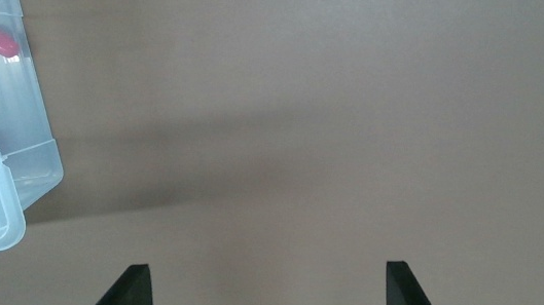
- L/R offset from the jaws to the box seen at x=8, y=175 (metres; use signs: + is right): -0.326
- remaining stroke from the fingertips to the box seen at x=8, y=175 (metres): 0.303
